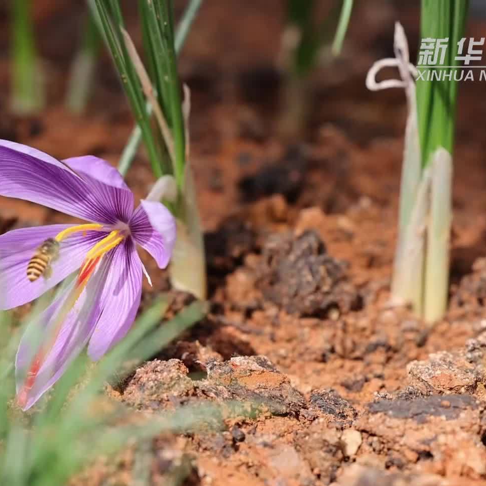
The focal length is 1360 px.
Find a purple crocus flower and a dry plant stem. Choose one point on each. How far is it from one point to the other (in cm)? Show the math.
Purple crocus flower: at (77, 256), depth ≈ 33.6 cm
Dry plant stem: at (411, 181), depth ≈ 36.0 cm
Gap in the image plane ≈ 9.0 cm
Depth gap = 36.0 − 33.6 = 2.4 cm
Distance = √(gap in the image plane² + depth gap²) = √(9.0² + 2.4²) = 9.3 cm
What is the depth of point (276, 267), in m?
0.38
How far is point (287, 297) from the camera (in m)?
0.37
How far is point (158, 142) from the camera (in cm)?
35.0
